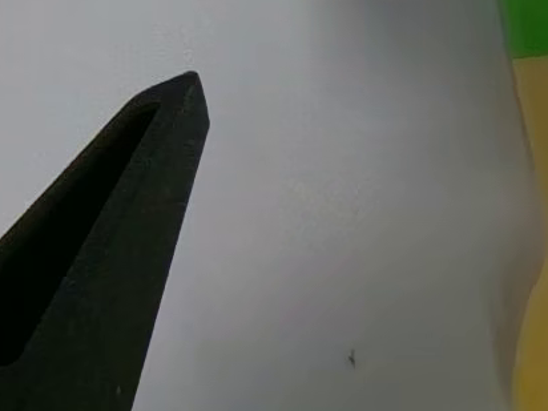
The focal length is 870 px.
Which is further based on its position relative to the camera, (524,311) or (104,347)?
(524,311)

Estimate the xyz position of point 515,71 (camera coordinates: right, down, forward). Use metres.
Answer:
(0.045, -0.025, 0.155)

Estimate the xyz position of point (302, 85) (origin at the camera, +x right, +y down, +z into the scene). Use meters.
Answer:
(0.006, -0.024, 0.177)

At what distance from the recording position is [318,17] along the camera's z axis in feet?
0.564

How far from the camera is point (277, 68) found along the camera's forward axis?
177mm

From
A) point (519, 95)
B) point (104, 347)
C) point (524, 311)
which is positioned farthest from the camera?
point (524, 311)

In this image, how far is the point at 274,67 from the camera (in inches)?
6.97

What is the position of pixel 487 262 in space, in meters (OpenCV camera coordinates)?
(0.045, 0.012, 0.178)

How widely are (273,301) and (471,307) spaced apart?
0.043 metres

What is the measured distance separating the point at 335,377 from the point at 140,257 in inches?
4.04

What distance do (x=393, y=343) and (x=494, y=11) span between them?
0.075 metres

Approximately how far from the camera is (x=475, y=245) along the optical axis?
0.583 ft

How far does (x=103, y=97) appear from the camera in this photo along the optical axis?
0.188 meters

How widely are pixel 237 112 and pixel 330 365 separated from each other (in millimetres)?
59

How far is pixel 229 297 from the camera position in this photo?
0.639 ft

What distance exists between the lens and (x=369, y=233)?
18.3 cm

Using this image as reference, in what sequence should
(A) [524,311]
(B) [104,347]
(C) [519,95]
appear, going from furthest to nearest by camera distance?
(A) [524,311] → (C) [519,95] → (B) [104,347]

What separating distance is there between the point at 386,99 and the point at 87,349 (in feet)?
0.332

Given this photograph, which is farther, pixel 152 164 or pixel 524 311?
pixel 524 311

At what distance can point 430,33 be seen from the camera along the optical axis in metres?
0.167

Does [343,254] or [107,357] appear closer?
[107,357]

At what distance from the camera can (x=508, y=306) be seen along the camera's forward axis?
18.0 centimetres

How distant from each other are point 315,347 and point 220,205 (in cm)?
3.7
